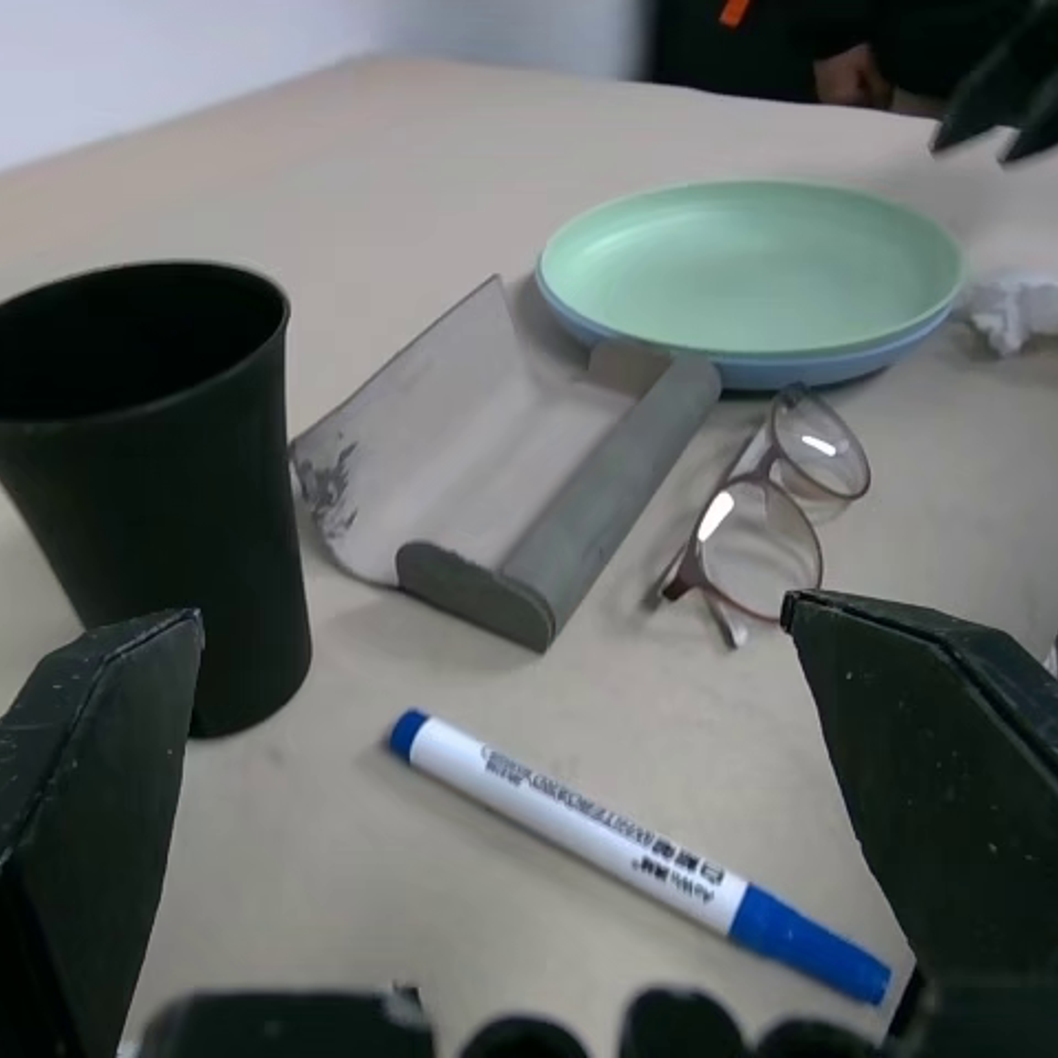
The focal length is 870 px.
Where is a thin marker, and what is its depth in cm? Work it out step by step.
Position in the image: (633, 854)
Edge pixels: (395, 725), (886, 989)
Apparent span = √((886 - 395)² + (989 - 725)²) = 557 px
Actual span ≈ 12.4 cm
Distance = focal length × actual span / apparent span = 870 × 12.4 / 557 = 19.4 cm
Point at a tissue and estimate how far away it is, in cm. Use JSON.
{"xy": [1015, 309], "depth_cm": 36.4}
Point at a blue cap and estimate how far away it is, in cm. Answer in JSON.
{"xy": [765, 926], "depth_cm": 18.6}
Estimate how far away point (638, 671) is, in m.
0.253
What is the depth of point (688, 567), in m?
0.263
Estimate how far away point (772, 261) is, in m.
0.447
